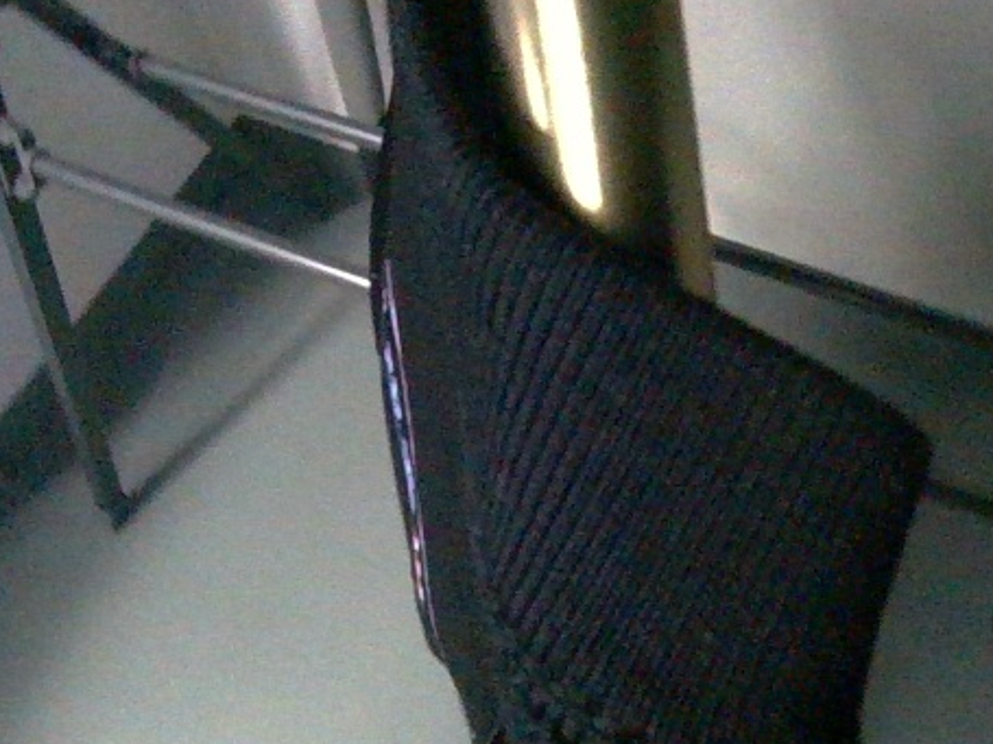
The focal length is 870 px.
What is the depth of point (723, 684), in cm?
6.1
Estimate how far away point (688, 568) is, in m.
0.06
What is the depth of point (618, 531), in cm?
6.2
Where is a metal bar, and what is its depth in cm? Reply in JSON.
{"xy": [596, 62], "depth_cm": 7.5}
